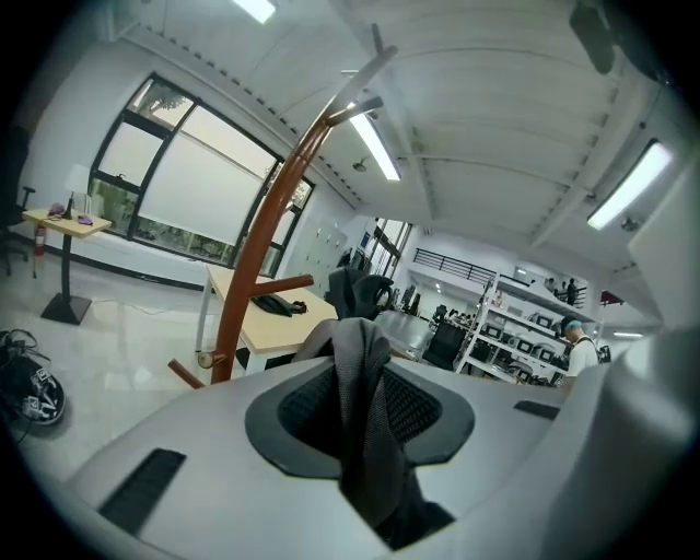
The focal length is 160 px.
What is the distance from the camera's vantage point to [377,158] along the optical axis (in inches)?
63.04

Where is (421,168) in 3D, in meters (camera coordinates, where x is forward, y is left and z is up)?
(1.761, -0.869, 1.371)

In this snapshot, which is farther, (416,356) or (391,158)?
(416,356)

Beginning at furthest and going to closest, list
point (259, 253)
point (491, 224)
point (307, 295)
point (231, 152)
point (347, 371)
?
point (491, 224) → point (231, 152) → point (307, 295) → point (259, 253) → point (347, 371)

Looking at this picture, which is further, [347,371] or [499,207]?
[499,207]

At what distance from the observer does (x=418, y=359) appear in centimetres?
224.3

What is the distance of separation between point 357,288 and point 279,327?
0.376m

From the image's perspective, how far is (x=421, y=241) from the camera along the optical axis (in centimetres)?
457.8

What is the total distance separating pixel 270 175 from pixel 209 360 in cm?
310.0

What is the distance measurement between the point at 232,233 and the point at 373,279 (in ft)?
8.676

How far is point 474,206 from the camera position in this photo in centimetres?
203.9

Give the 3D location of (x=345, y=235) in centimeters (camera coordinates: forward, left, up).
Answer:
(319.8, 14.6, 83.7)

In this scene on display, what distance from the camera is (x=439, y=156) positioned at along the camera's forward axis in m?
1.463

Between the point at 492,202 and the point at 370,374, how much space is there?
2770mm

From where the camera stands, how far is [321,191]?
297.5 centimetres

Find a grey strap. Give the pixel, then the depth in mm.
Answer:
(360, 383), 94 mm

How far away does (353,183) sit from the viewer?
3.007m

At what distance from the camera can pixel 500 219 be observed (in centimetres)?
194.5
